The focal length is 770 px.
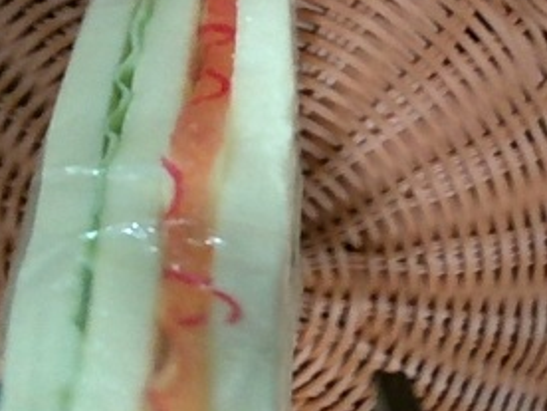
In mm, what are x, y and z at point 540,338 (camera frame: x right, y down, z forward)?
(76, 37, 218)

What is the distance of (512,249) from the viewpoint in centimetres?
21.1

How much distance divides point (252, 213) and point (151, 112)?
0.095 feet

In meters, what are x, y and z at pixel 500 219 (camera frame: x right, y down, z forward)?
(0.062, 0.004, 0.207)

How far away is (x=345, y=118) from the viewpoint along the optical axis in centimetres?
20.2

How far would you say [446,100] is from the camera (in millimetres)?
198

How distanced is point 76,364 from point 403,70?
11.1 cm

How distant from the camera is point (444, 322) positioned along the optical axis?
0.217 m

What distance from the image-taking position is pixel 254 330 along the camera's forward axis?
135mm

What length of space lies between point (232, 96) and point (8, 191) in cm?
9.3

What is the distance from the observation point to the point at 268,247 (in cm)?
14.1

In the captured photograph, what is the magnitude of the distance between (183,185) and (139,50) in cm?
3.6

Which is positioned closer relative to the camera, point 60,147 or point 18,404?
point 18,404

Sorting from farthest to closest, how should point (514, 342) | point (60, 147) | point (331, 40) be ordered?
point (514, 342) → point (331, 40) → point (60, 147)

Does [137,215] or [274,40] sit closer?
[137,215]

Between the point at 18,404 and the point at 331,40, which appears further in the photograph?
the point at 331,40

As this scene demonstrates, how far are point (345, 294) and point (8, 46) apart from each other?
0.112 m

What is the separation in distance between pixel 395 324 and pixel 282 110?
9.0 cm

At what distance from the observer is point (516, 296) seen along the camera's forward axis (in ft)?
0.702

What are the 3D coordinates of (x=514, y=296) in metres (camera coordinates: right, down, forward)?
(0.067, 0.025, 0.214)

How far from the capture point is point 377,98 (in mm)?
201

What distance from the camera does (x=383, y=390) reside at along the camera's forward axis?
0.152 metres

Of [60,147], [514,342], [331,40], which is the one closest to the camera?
[60,147]
